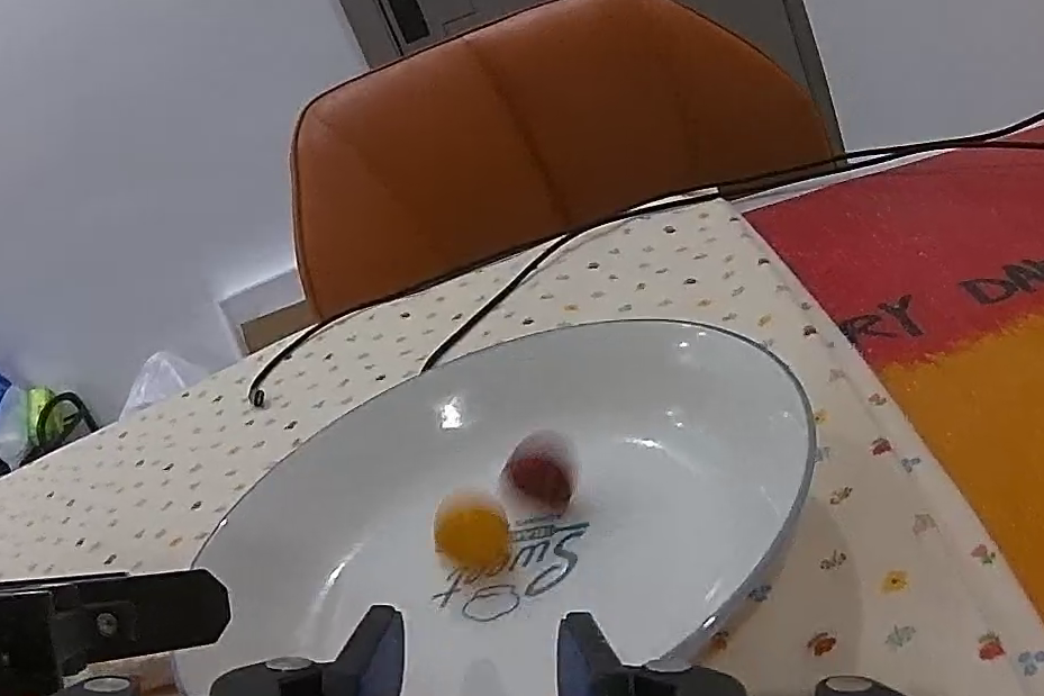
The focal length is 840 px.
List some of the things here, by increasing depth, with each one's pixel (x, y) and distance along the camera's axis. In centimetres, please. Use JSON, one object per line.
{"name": "orange ball", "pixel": [471, 531], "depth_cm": 25.8}
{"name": "dark red ball", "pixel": [541, 469], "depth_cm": 27.8}
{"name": "clear plastic bag", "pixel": [163, 374], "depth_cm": 172.0}

